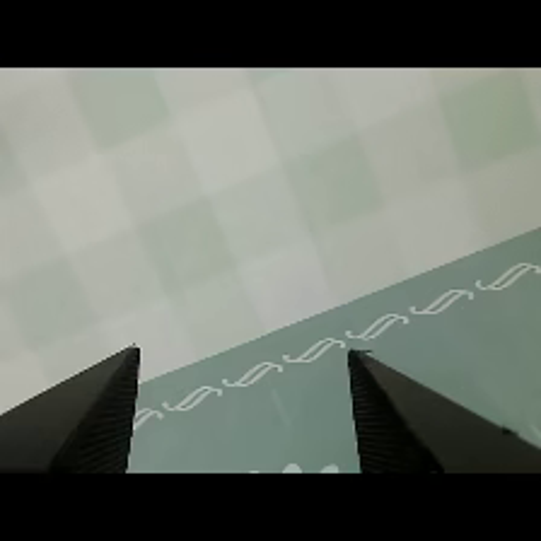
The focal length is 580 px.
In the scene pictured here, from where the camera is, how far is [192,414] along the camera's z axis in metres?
0.314

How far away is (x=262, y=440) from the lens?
1.039ft

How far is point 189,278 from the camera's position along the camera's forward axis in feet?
0.972

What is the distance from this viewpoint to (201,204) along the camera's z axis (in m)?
0.287

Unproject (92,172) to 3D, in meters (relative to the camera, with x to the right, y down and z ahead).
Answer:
(-0.078, -0.052, 0.284)

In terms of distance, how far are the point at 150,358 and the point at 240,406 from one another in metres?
0.054

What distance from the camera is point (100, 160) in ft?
0.926

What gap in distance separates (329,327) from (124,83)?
6.19 inches

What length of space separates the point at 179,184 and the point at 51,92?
0.074 m

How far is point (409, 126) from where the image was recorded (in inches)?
10.94

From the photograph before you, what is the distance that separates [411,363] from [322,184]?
106mm

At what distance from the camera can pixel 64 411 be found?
9.0 centimetres

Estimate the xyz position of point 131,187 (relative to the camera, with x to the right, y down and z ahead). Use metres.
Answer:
(-0.059, -0.046, 0.285)

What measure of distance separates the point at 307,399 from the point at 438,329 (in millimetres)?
78

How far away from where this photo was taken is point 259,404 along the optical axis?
312mm

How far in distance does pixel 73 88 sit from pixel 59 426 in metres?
0.228

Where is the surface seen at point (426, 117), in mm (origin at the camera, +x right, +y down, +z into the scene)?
(83, -78, 277)

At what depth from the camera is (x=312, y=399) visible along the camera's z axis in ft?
1.020
